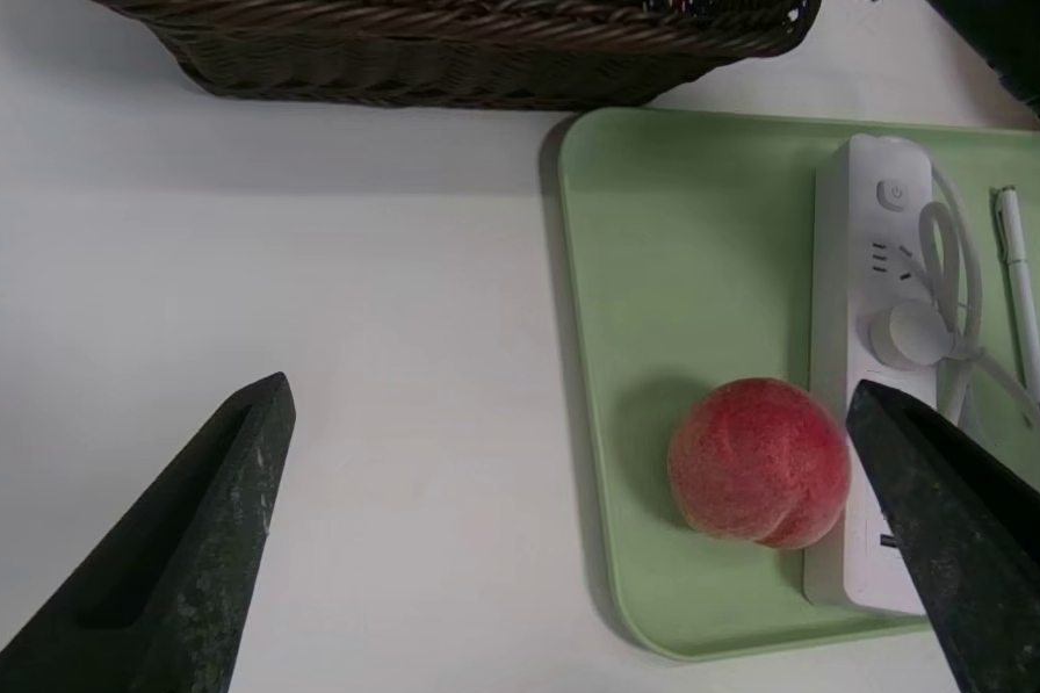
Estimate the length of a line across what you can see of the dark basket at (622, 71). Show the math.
Physical size: about 24.5 cm
Edge pixels: (173, 55), (775, 55)
Size in the image = 775 - 173 = 602 px
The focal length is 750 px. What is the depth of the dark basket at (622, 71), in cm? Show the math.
Depth = focal length * physical size / size in the image = 750 * 24.5 / 602 = 30.5 cm
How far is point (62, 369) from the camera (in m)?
0.302
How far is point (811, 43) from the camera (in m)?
0.432
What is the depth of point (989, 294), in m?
0.410
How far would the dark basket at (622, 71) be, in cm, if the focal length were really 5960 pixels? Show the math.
Depth = focal length * physical size / size in the image = 5960 * 24.5 / 602 = 242.6 cm
